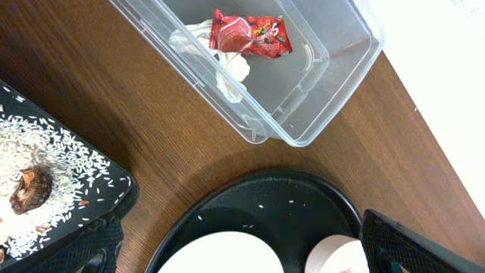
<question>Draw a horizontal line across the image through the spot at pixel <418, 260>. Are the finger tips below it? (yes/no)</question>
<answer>No.</answer>
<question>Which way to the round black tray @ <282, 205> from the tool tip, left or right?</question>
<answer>Right.</answer>
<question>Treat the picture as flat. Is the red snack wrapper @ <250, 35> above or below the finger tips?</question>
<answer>Above.</answer>
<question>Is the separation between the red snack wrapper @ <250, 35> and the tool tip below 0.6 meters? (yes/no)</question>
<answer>Yes.</answer>
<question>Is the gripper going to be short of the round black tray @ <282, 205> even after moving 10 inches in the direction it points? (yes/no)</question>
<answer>No.</answer>
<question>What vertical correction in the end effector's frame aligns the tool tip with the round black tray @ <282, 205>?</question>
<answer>Down by 0.175 meters.</answer>
